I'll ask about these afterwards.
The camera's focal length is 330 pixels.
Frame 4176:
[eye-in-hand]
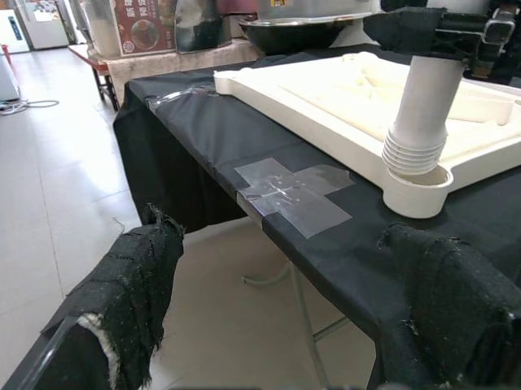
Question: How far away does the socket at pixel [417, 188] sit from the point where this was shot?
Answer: approximately 0.297 meters

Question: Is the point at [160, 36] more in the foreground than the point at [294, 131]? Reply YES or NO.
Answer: NO

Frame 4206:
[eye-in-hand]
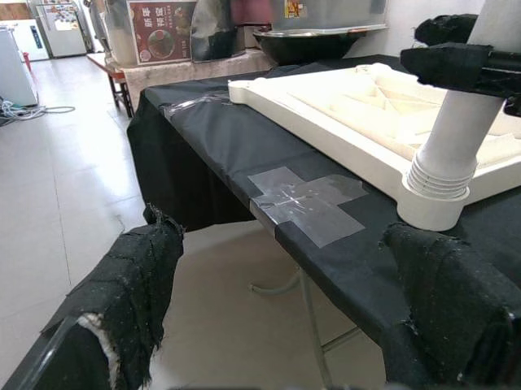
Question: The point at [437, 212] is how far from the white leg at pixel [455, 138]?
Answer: approximately 0.070 meters

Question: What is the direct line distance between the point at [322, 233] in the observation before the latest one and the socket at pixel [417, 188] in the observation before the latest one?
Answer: approximately 0.095 meters

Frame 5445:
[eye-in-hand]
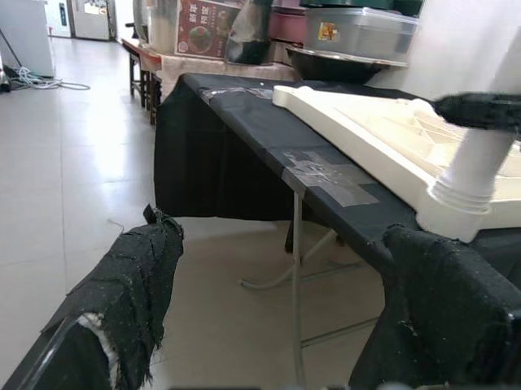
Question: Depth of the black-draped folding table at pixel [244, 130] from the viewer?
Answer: approximately 0.572 meters

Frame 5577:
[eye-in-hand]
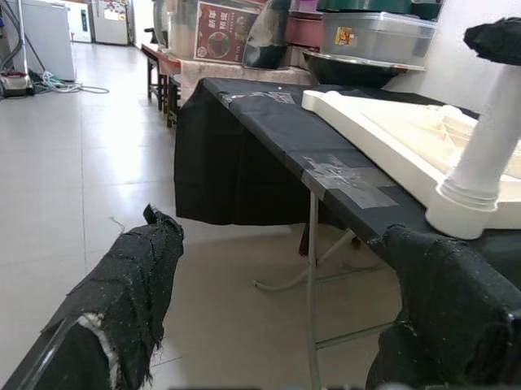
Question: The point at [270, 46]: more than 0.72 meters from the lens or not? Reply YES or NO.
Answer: YES

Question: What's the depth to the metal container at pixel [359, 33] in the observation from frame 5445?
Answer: approximately 1.084 meters

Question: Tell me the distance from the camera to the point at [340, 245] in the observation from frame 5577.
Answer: approximately 0.945 meters

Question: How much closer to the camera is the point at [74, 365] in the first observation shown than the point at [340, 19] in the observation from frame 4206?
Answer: 0.972 meters

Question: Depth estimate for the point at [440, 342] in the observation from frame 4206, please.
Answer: approximately 0.075 meters

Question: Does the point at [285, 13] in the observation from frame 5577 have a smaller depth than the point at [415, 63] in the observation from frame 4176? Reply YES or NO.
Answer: NO

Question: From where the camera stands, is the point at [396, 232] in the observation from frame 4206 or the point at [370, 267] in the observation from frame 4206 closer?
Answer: the point at [396, 232] in the observation from frame 4206

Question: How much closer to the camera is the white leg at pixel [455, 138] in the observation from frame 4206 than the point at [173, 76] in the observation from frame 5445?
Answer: 0.955 meters

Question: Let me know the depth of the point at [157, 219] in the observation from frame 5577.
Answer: approximately 0.095 meters

